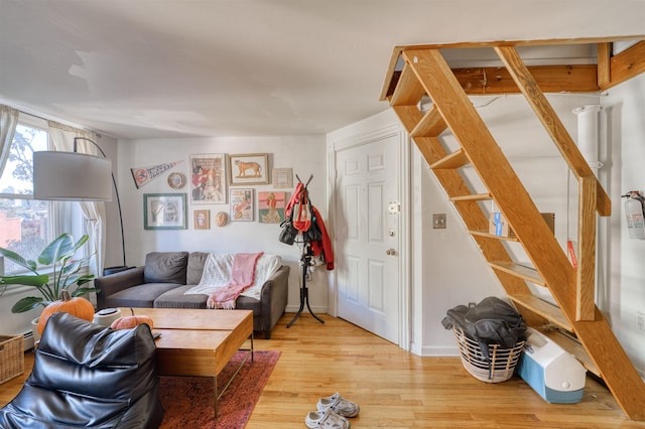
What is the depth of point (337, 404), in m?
1.78
